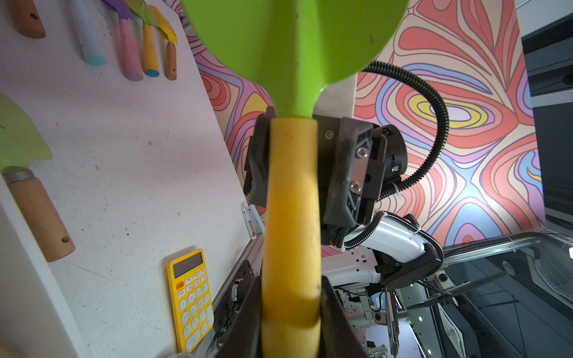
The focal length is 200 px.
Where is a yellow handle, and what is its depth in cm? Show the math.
Location: (291, 251)
Edge pixels: (265, 237), (319, 238)
Apparent span = sqrt((319 - 265)^2 + (238 - 237)^2) = 54 px
True span ≈ 2.1 cm
Distance from the camera = focal length * true span / apparent span = 200 * 2.1 / 54 = 7.8 cm
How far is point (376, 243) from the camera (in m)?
0.34
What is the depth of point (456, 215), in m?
0.67
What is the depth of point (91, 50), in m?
0.30
